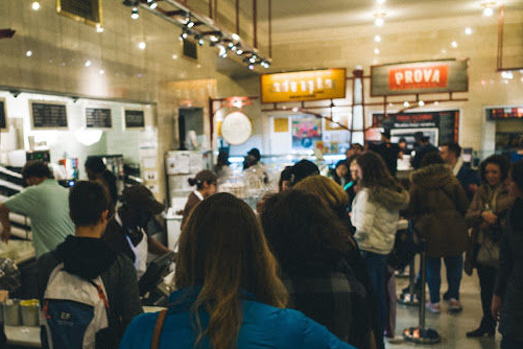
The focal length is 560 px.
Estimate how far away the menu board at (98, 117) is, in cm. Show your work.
Opposite edges: (85, 118), (112, 118)
Actual size ≈ 37.5 cm
Apparent size = 112 - 85 = 27 px
Depth = focal length · actual size / apparent size = 560 · 37.5 / 27 = 777.8 cm
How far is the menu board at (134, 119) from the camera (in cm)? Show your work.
Opposite edges: (124, 119), (144, 119)
Actual size ≈ 29.2 cm
Apparent size = 144 - 124 = 20 px
Depth = focal length · actual size / apparent size = 560 · 29.2 / 20 = 817.6 cm
